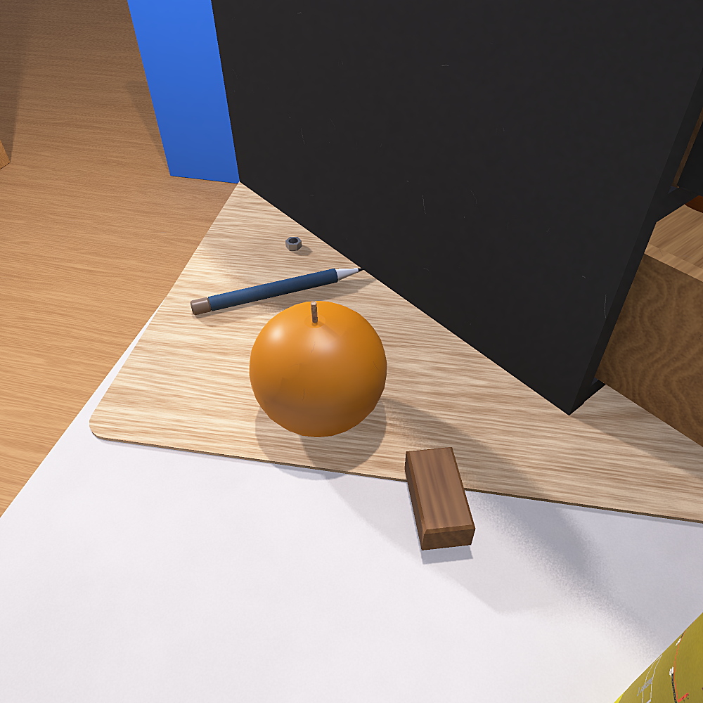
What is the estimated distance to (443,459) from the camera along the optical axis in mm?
256

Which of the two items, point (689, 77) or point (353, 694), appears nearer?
point (689, 77)

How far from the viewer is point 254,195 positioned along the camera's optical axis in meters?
0.454

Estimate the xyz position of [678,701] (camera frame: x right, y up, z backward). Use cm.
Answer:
(8.0, -8.6, -14.4)

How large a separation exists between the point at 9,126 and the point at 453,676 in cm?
320.6

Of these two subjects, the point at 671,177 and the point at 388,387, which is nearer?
the point at 671,177

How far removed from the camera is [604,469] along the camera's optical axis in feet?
0.887

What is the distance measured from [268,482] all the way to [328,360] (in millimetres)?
68

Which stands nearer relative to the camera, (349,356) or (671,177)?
(671,177)

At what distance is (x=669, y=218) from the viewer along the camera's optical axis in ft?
1.295

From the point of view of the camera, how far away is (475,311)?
31.3 centimetres

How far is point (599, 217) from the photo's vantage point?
0.752ft

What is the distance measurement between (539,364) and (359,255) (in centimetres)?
14.1

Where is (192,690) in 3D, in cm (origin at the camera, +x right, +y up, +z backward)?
(-5.7, -12.1, -20.8)

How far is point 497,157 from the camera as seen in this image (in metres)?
0.255

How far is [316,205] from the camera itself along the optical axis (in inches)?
15.48

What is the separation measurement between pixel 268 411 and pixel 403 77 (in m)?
0.169
